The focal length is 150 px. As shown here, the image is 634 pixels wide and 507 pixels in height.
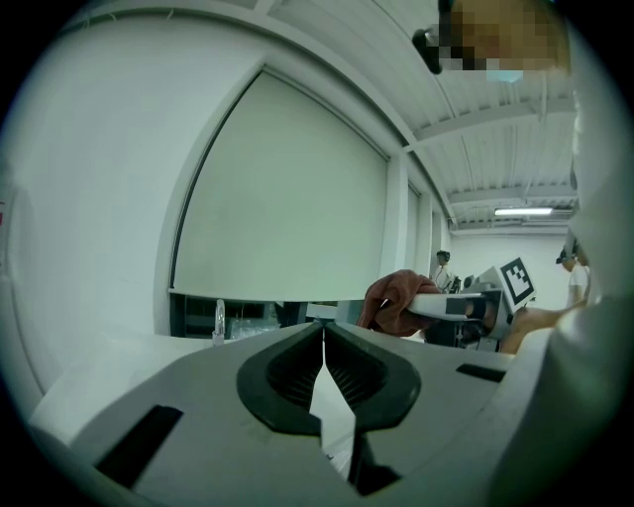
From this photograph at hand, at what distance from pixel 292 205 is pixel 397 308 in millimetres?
798

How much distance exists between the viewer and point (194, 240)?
57.2cm

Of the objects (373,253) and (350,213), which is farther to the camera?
(373,253)

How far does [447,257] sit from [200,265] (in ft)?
9.184

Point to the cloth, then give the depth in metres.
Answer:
[393,301], 0.174 metres

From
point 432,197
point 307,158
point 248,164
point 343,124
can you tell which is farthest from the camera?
point 432,197

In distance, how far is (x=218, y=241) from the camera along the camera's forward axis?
634mm

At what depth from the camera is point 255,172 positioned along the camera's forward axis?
0.716 meters

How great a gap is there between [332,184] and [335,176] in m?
0.076

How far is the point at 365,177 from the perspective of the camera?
1.209m

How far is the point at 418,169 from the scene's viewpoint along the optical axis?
1.627 metres

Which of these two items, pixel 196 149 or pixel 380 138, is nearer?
pixel 196 149

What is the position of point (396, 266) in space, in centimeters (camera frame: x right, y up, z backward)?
(70.3, -13.6, -127.1)

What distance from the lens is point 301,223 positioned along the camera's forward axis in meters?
0.876

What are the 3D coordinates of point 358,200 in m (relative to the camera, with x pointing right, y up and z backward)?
(0.312, 0.418, -1.155)

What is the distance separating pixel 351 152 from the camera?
1.115 meters

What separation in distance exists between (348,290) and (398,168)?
1344 millimetres

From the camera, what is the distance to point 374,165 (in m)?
1.306
